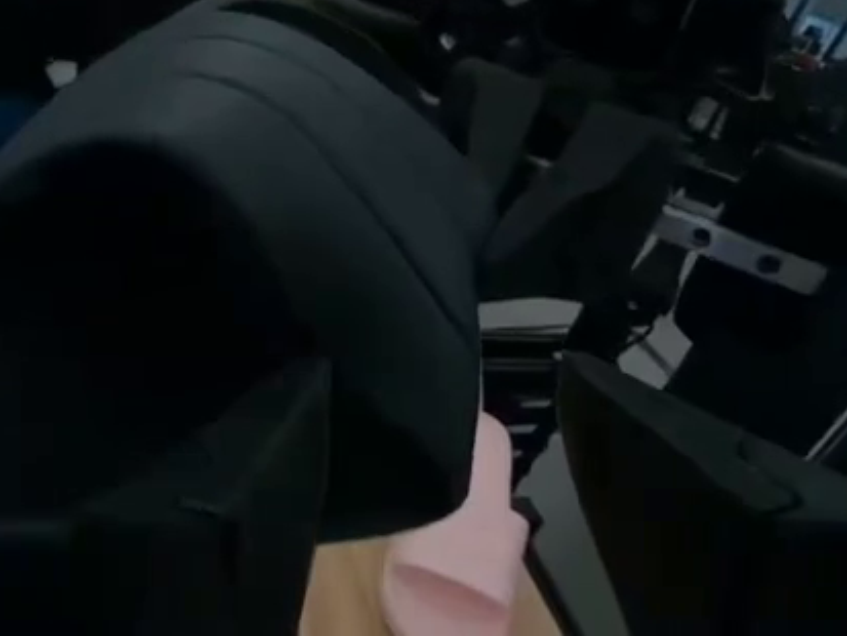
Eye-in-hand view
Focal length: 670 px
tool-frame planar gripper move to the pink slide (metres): 0.040 right, then 0.310 down
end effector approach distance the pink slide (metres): 0.289
